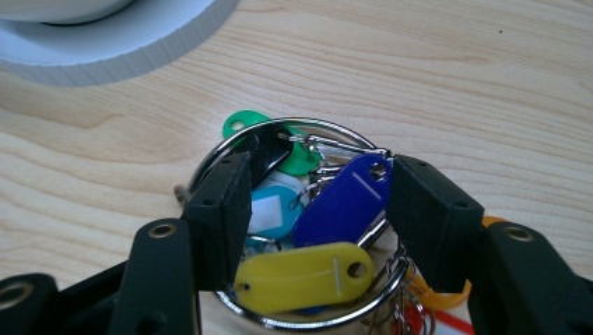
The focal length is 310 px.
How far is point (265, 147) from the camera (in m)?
0.123
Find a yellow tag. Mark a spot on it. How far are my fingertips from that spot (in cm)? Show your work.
Where the fingertips would meet: at (320, 185), depth ≈ 11.2 cm
Yellow tag: at (293, 279), depth ≈ 10.1 cm
Forward = object depth − fingertip depth = 10.1 − 11.2 = -1.1 cm
Right of the fingertips ≈ -1.0 cm
Down from the fingertips ≈ 3.1 cm
Straight-line distance = √(forward² + right² + down²) = √((-1.1)² + (-1.0)² + 3.1²) = 3.4 cm
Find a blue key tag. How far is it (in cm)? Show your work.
Position in the image: (336, 218)
Edges: (312, 245), (388, 163)
Size in pixels = √((388 − 312)² + (245 − 163)²) = 112 px
Physical size ≈ 4.0 cm
Distance from the camera = focal length × physical size / size in pixels = 310 × 4.0 / 112 = 11.1 cm
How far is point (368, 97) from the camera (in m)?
0.150
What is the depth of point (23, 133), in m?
0.148
